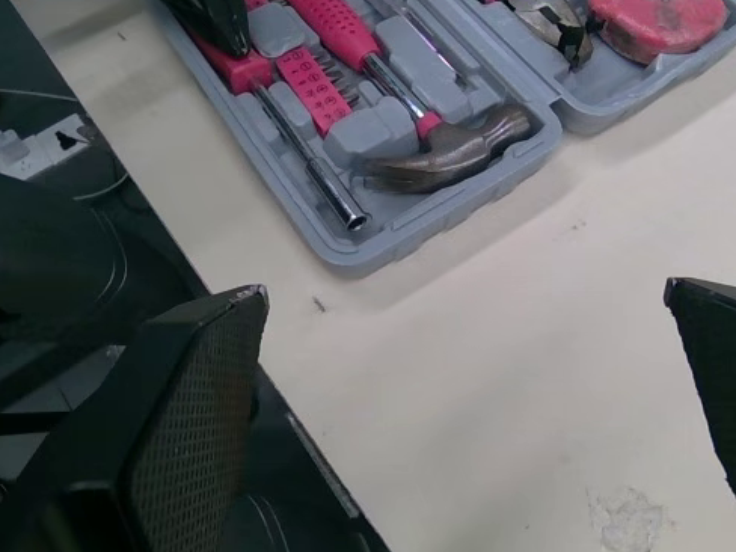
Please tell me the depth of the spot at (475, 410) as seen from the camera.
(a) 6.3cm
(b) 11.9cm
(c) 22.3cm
c
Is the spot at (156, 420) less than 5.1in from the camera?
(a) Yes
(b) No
a
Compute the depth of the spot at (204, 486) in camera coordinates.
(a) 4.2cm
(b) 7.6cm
b
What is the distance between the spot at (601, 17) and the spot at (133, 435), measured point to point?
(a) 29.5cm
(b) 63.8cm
a
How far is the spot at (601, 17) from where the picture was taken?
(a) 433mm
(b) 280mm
b
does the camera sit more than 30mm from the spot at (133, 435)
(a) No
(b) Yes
b
